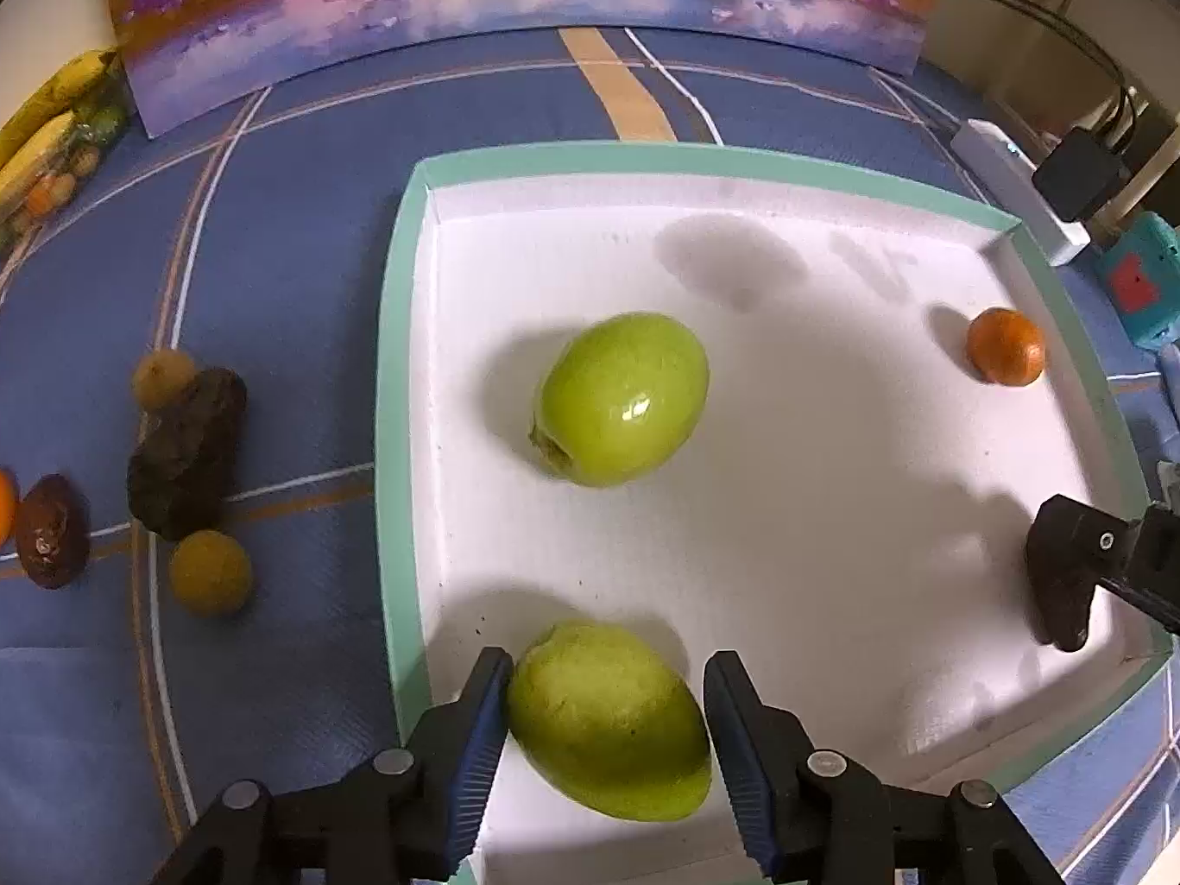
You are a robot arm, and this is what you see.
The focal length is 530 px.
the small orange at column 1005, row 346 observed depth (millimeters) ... 154
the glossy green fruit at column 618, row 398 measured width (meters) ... 0.050
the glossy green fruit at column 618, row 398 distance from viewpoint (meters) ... 0.116
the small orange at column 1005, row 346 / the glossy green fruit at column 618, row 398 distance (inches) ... 6.4
